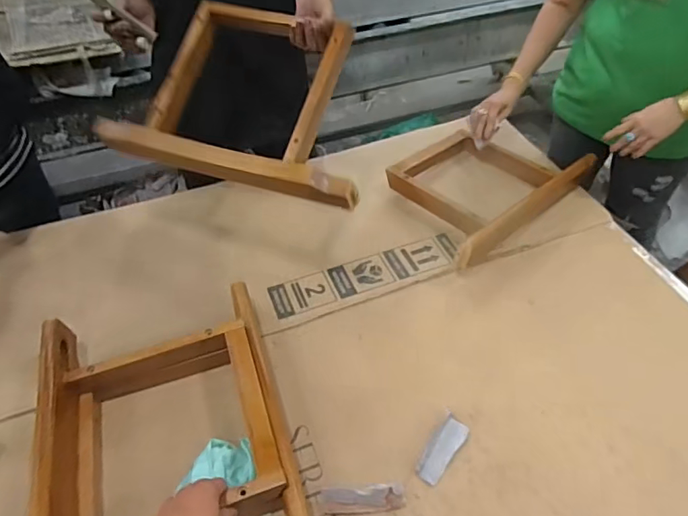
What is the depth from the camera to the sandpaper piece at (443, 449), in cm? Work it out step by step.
Edges: (461, 422), (421, 480)
True size parallel to the image plane ≈ 10.9 cm
Size in the image = √((461 - 421)² + (480 - 422)²) = 70 px
Focal length ≈ 500 px
Distance = focal length × true size / size in the image = 500 × 10.9 / 70 = 77.9 cm
